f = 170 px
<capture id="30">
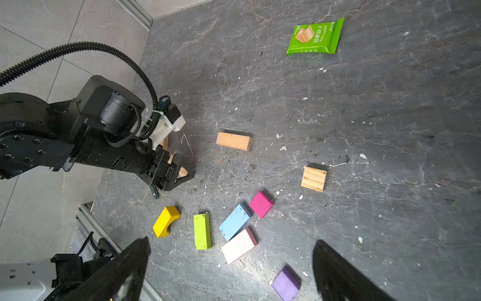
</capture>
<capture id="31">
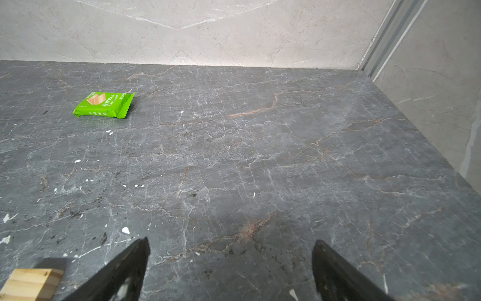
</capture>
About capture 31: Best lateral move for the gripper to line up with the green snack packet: left.
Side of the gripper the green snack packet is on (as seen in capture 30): right
